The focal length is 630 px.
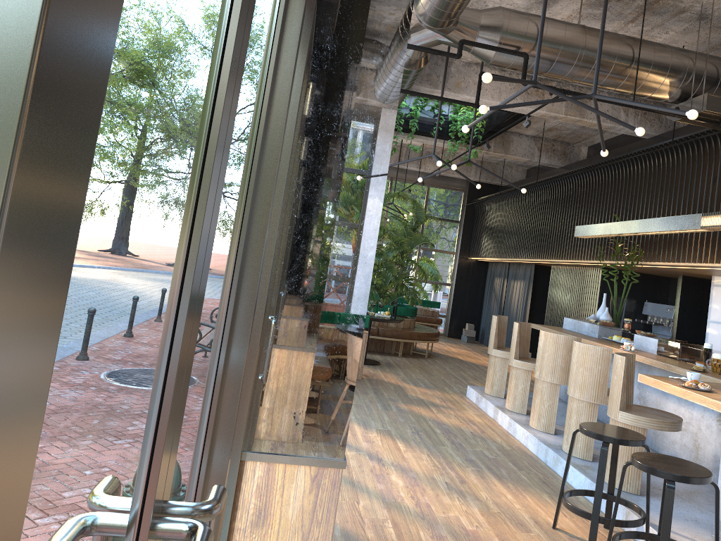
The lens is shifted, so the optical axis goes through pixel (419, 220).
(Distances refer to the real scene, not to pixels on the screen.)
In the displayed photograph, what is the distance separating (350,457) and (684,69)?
4577mm

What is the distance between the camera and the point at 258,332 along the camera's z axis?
2.29 metres

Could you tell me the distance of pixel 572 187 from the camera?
10377 millimetres

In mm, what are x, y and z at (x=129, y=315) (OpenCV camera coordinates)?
(-272, 89, 586)

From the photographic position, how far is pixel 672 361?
572cm

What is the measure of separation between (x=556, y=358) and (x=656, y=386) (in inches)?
81.1

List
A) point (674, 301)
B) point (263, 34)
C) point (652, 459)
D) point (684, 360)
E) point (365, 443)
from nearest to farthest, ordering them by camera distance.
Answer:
point (263, 34) → point (652, 459) → point (365, 443) → point (684, 360) → point (674, 301)

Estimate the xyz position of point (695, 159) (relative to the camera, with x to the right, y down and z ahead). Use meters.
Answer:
(3.18, -0.70, 7.23)

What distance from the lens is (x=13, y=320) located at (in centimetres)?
20

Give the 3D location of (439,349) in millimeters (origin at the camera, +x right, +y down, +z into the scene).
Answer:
(412, 2676, 13018)

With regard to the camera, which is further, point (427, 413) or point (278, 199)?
point (427, 413)

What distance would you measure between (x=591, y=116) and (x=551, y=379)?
4.21 m

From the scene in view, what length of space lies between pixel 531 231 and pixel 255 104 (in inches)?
426

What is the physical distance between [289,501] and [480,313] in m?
13.8

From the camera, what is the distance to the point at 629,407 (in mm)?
4907

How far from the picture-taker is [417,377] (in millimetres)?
9091

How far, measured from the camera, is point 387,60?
8.20ft

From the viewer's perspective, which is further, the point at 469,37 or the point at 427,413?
the point at 427,413

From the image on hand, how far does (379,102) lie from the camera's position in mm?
2484

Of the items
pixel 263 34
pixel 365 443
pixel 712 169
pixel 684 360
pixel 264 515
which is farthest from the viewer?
pixel 712 169

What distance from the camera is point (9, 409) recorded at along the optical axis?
0.21m

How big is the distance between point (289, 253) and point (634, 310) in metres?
8.76

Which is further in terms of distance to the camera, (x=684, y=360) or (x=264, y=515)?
(x=684, y=360)
